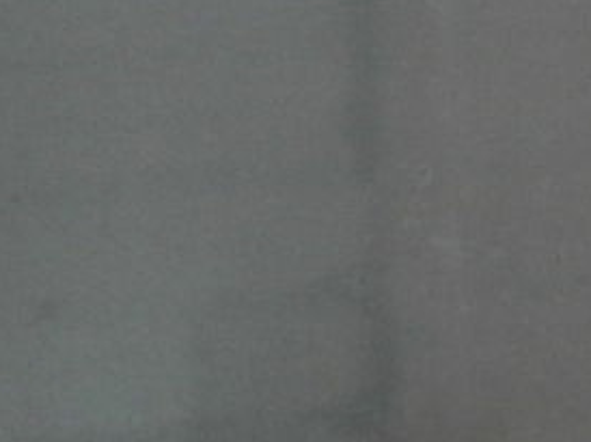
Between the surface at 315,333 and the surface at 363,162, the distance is three centimetres.
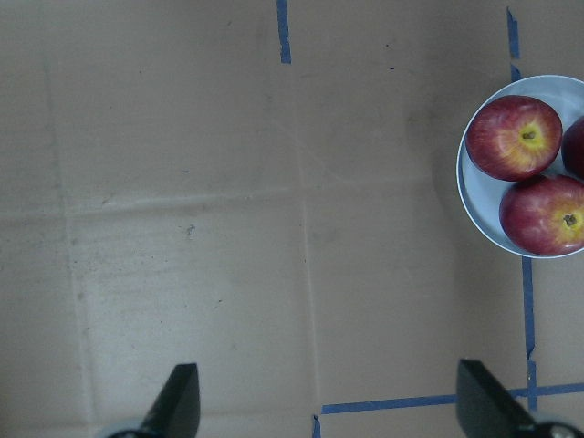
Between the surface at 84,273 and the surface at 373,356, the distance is thirty-two centimetres.
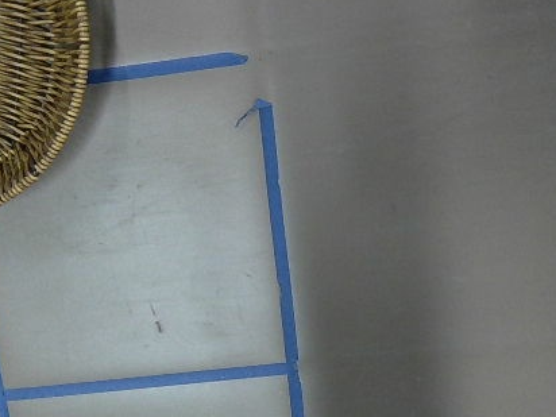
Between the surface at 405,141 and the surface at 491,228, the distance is nine centimetres.
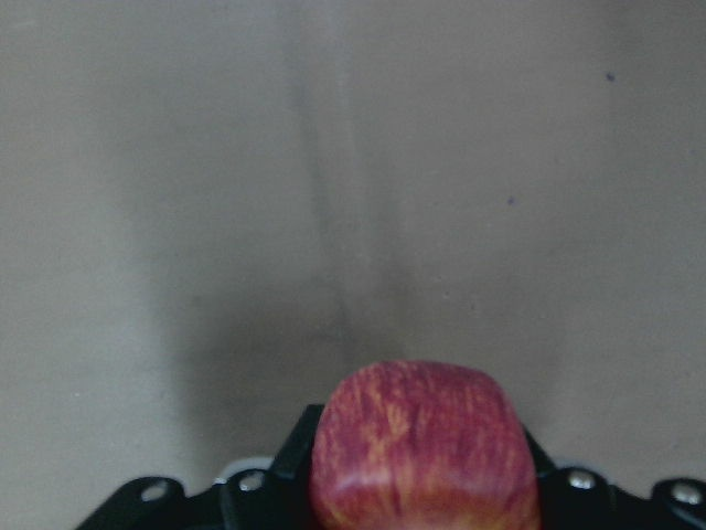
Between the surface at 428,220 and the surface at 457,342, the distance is four centimetres.
